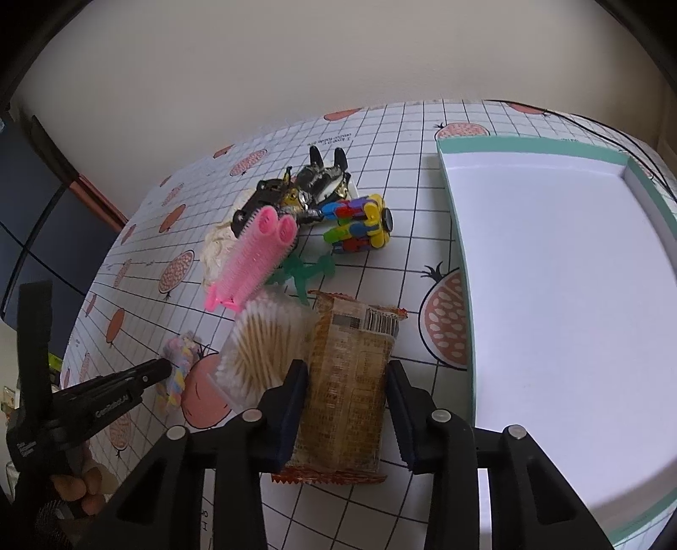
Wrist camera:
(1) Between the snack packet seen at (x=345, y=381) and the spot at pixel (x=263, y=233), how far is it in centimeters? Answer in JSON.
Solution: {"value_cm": 8.1}
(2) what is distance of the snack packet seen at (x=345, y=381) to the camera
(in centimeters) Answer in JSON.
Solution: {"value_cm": 11.0}
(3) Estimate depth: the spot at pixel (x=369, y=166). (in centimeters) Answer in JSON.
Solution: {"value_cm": 24.2}
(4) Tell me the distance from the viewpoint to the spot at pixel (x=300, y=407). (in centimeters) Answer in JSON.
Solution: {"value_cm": 9.7}
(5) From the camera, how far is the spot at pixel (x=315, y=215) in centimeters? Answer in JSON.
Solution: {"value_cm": 17.4}
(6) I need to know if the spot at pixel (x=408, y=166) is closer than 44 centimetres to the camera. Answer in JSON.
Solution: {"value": true}
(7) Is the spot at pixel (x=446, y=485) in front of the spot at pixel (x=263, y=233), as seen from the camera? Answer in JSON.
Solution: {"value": true}
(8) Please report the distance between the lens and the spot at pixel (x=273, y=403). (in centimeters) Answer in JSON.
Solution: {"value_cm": 8.4}
